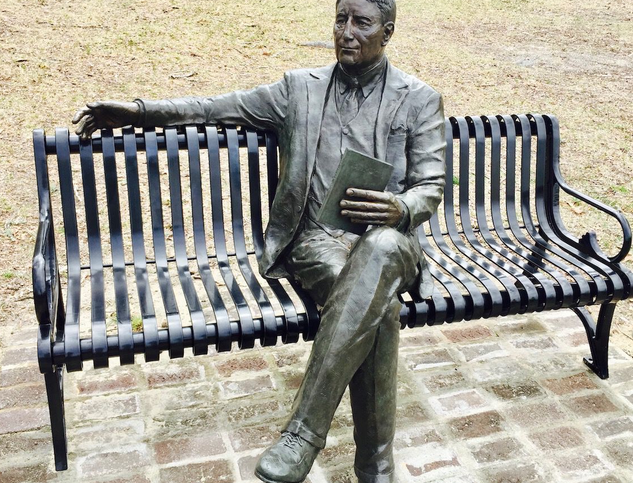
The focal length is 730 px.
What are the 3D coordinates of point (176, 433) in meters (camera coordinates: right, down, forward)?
(-0.67, 0.91, 3.45)

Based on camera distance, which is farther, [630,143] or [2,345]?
[630,143]

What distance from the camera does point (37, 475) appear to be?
10.3 feet

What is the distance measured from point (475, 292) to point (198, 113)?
5.31ft

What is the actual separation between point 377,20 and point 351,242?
1.03 metres

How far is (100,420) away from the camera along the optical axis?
3.53m

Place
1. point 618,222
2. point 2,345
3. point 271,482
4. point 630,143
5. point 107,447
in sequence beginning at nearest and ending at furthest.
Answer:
point 271,482, point 107,447, point 2,345, point 618,222, point 630,143

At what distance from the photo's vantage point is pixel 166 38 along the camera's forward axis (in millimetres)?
9086

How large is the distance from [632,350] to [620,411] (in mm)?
730

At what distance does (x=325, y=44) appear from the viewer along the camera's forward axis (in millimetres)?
9367

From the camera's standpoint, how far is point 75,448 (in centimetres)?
334

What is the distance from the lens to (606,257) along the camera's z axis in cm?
385

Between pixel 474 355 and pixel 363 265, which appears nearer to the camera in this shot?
pixel 363 265

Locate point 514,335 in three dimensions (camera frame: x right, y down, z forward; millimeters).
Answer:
(1190, 562, 4425)

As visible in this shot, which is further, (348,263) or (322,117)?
(322,117)

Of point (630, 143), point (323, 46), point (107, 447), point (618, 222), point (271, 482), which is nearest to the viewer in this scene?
point (271, 482)

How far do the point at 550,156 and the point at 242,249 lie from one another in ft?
6.18

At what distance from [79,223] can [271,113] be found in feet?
8.44

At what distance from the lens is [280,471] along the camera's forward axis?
2.62 metres

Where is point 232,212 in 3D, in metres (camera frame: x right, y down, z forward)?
(-0.44, -0.15, 3.82)

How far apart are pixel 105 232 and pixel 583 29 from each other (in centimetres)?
840

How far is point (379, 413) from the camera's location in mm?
2908

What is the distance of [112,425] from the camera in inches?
138
